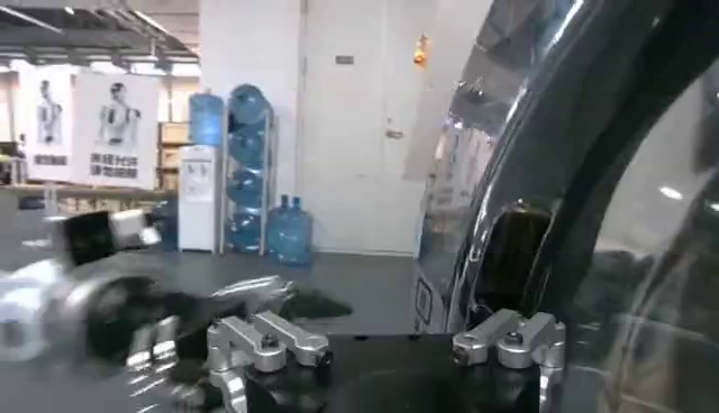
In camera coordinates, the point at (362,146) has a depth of 3.28 meters.
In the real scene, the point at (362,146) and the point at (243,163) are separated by 1.02 meters, point to point.
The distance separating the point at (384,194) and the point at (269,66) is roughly 1.49 meters.
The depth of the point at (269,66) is 3.20 meters.
